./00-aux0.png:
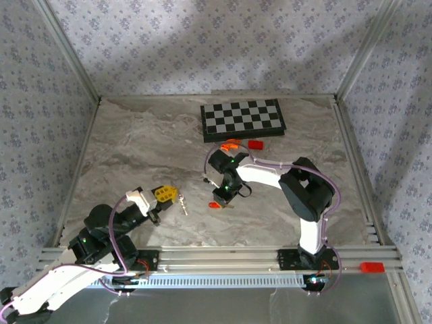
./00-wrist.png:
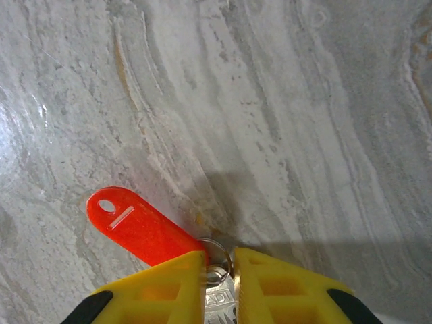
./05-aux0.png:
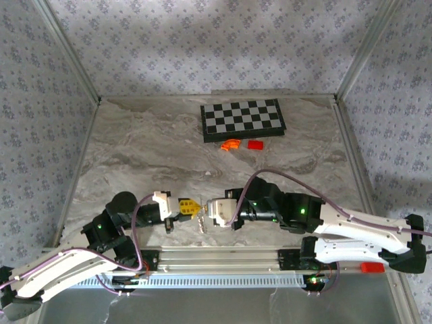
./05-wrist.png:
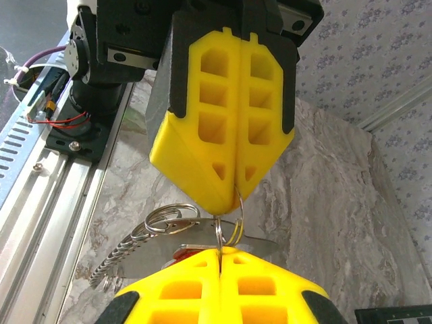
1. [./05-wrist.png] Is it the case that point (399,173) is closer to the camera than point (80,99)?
No
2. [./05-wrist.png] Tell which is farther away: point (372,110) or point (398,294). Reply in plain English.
Point (372,110), I'd say.
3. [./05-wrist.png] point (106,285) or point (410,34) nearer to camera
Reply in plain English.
Point (106,285) is nearer.
